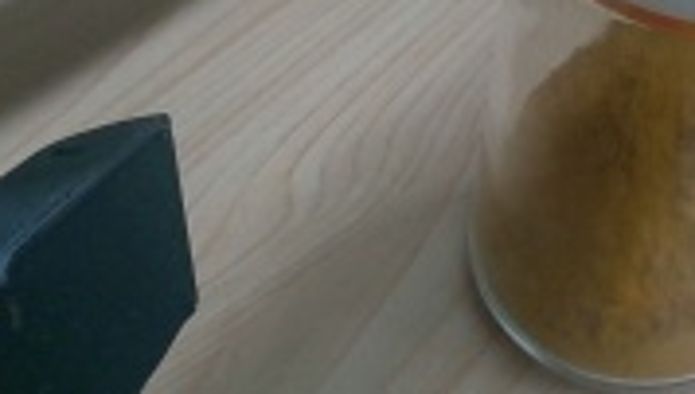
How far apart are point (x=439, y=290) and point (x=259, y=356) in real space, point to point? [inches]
approx 1.3 inches
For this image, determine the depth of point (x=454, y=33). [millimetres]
Roughly 199 millimetres from the viewpoint.
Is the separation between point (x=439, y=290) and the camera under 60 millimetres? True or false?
False.
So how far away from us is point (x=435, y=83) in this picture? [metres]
Maybe 0.189 metres.
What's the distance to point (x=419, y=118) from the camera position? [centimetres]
I'd estimate 18.3 centimetres.
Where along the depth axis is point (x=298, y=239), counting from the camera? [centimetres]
Point (x=298, y=239) sits about 16.7 centimetres away.
